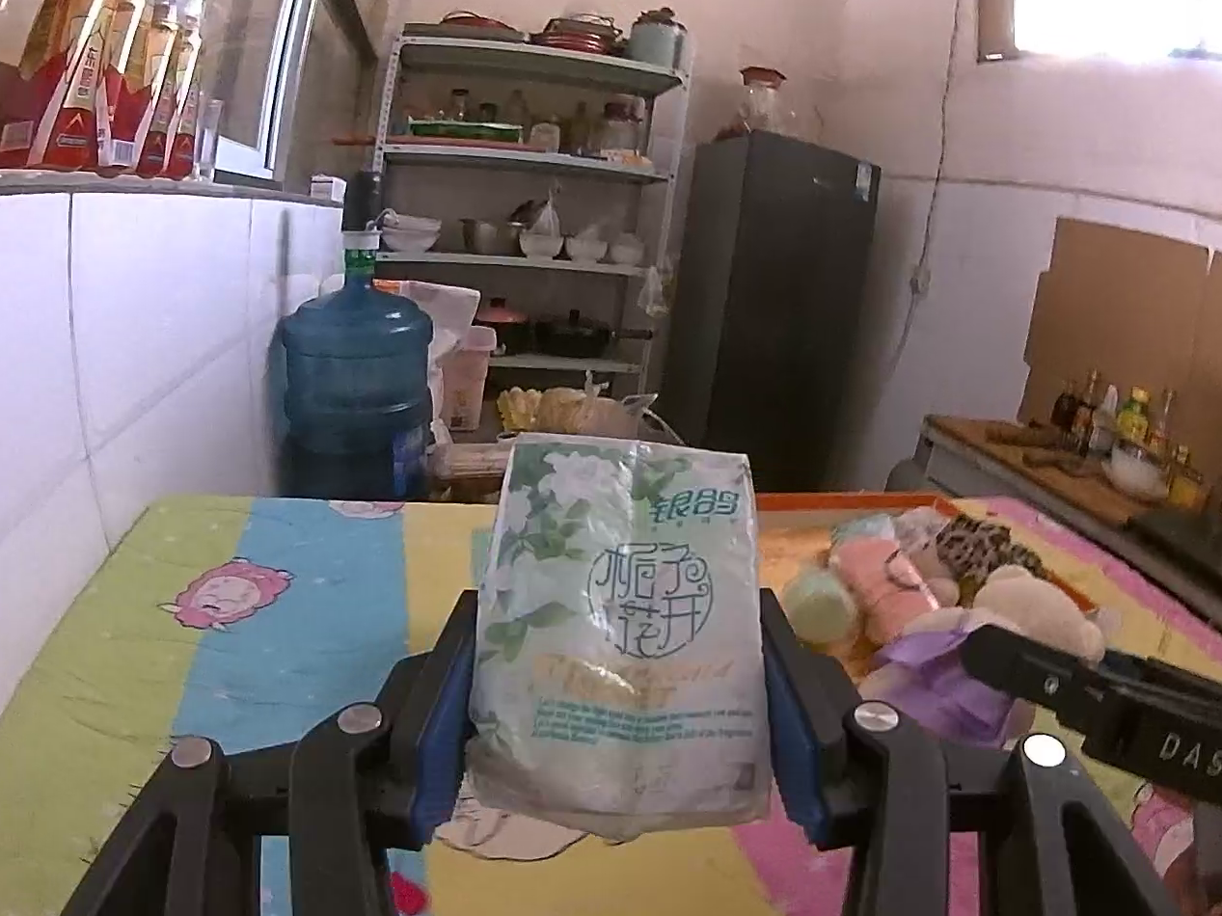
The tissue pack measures 2.0in across.
